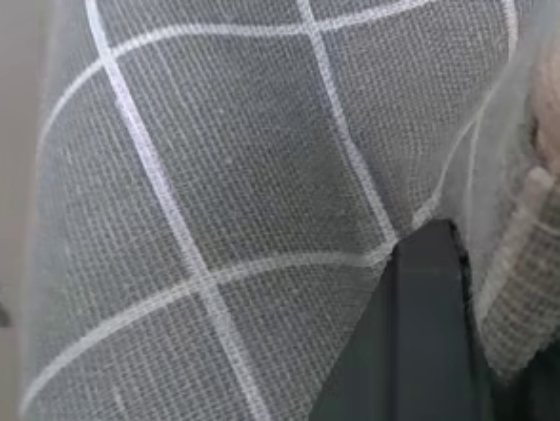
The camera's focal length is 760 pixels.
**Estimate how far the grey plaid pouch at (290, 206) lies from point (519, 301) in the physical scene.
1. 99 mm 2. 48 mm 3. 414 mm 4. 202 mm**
2

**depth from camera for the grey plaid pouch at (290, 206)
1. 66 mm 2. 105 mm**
2

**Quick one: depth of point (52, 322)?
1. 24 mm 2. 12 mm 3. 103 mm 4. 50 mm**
3

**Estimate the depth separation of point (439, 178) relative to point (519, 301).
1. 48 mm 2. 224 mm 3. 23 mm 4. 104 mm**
1

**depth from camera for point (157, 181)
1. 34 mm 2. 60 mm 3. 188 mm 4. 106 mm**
4

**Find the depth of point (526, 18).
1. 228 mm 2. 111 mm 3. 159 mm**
2

